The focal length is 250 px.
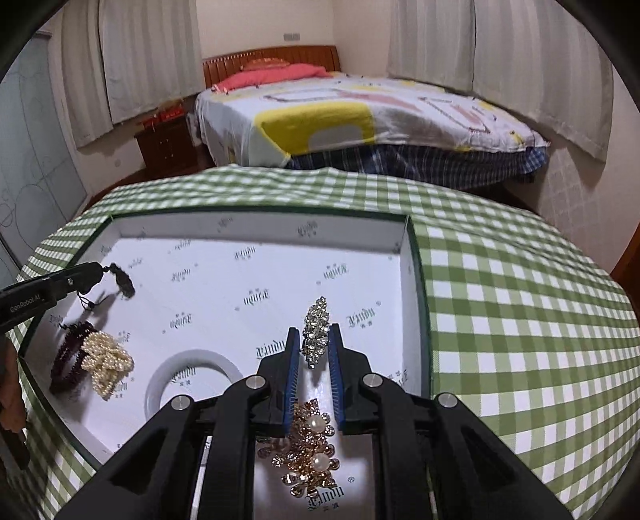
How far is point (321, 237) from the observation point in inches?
7.65

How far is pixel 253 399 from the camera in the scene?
0.227 feet

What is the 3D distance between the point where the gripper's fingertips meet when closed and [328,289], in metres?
0.050

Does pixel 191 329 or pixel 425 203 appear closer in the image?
pixel 191 329

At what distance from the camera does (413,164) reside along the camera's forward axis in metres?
0.488

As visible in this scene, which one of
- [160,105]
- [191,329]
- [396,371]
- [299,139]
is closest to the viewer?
[396,371]

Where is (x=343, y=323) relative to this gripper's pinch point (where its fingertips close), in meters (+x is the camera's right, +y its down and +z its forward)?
(0.018, -0.006, 0.021)

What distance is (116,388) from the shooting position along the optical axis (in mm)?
119

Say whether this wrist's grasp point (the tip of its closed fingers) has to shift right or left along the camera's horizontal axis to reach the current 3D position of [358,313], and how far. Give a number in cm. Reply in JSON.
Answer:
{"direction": "right", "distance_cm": 2.8}

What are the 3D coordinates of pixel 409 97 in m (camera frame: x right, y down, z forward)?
(0.303, -0.550, 0.571)

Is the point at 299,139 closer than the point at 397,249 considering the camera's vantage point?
No

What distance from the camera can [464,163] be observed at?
56.1cm

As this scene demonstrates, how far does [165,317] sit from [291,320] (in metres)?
0.099

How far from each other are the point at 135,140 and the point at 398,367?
2606mm

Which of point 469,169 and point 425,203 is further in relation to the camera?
point 469,169

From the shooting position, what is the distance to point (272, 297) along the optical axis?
168mm

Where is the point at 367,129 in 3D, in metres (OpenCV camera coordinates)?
(0.103, -0.270, 0.390)

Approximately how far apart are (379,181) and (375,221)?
18.3 centimetres

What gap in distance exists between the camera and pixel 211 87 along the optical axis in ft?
5.189

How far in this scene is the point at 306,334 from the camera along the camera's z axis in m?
0.134

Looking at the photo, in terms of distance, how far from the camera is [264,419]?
6.4cm

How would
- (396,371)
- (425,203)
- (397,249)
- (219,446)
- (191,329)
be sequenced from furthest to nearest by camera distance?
(425,203) > (397,249) > (191,329) > (396,371) > (219,446)

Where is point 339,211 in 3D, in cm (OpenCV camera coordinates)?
(2.1, -4.7, 17.8)

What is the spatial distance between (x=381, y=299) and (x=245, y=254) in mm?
114

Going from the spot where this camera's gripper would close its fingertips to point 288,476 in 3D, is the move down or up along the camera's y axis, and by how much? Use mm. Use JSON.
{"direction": "down", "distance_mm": 61}

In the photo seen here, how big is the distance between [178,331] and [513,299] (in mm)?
262

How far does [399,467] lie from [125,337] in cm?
20.0
